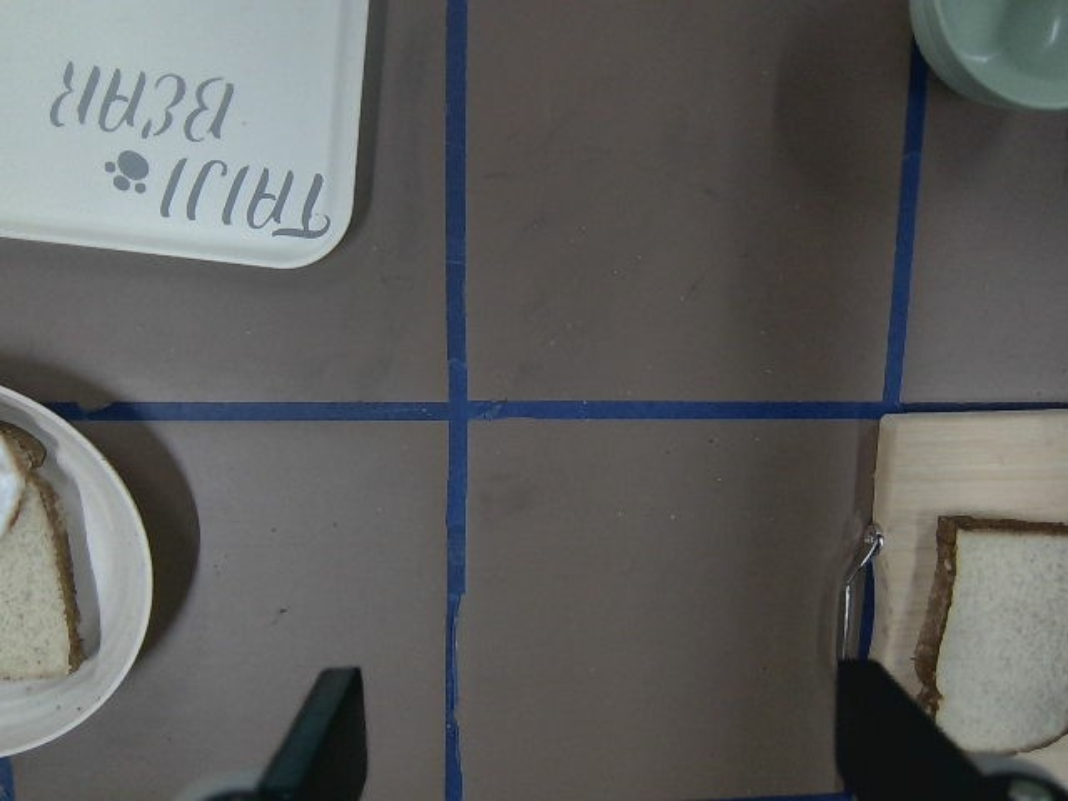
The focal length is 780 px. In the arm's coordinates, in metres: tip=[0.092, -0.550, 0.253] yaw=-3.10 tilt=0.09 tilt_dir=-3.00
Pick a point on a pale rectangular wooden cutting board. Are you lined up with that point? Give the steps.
Pale rectangular wooden cutting board: pixel (973, 463)
Where the gripper would land: (519, 462)
Gap right in the picture ≈ 0.244 m
Gap up in the picture ≈ -0.008 m
Picture right, in the arm's axes = (cos(yaw), sin(yaw)) = (cos(-3.10), sin(-3.10)) = (-0.999, -0.042)
Picture up, in the arm's axes = (-sin(yaw), cos(yaw)) = (0.042, -0.999)
Move = gap right * picture right + gap up * picture up = 0.244 * (-0.999, -0.042) + (-0.008) * (0.042, -0.999) = (-0.244, -0.002) m
New position = tip + move = (0.092, -0.550) + (-0.244, -0.002) = (-0.152, -0.552) m
Length of the move = sqrt((-0.244)^2 + (-0.002)^2) = 0.244 m
Lined up (within 0.02 m)? 0.244 >= 0.02, so no
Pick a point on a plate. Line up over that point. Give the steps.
Plate: pixel (105, 533)
Where the gripper would land: (519, 462)
Gap right in the picture ≈ -0.211 m
Gap up in the picture ≈ -0.027 m
Picture right, in the arm's axes = (cos(yaw), sin(yaw)) = (cos(-3.10), sin(-3.10)) = (-0.999, -0.042)
Picture up, in the arm's axes = (-sin(yaw), cos(yaw)) = (0.042, -0.999)
Move = gap right * picture right + gap up * picture up = -0.211 * (-0.999, -0.042) + (-0.027) * (0.042, -0.999) = (0.210, 0.036) m
New position = tip + move = (0.092, -0.550) + (0.210, 0.036) = (0.302, -0.514) m
Length of the move = sqrt(0.210^2 + 0.036^2) = 0.213 m
Lined up before moving (within 0.02 m)? 0.213 >= 0.02, so no
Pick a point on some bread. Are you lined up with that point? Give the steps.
Bread: pixel (992, 649)
Where the gripper would land: (519, 462)
Gap right in the picture ≈ 0.256 m
Gap up in the picture ≈ -0.112 m
Picture right, in the arm's axes = (cos(yaw), sin(yaw)) = (cos(-3.10), sin(-3.10)) = (-0.999, -0.042)
Picture up, in the arm's axes = (-sin(yaw), cos(yaw)) = (0.042, -0.999)
Move = gap right * picture right + gap up * picture up = 0.256 * (-0.999, -0.042) + (-0.112) * (0.042, -0.999) = (-0.260, 0.101) m
New position = tip + move = (0.092, -0.550) + (-0.260, 0.101) = (-0.168, -0.449) m
Length of the move = sqrt((-0.260)^2 + 0.101^2) = 0.279 m
Lined up (within 0.02 m)? 0.279 >= 0.02, so no
